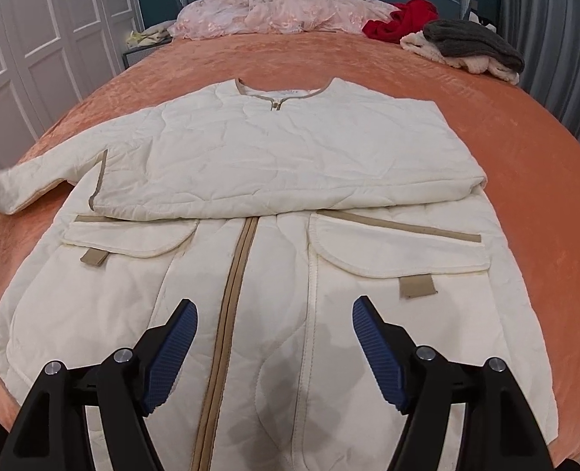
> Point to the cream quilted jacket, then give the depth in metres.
(273, 190), 0.248 m
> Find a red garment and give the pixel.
(399, 20)
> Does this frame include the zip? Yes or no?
Yes
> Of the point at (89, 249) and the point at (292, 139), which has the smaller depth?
The point at (89, 249)
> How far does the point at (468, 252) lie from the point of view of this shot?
~0.203 m
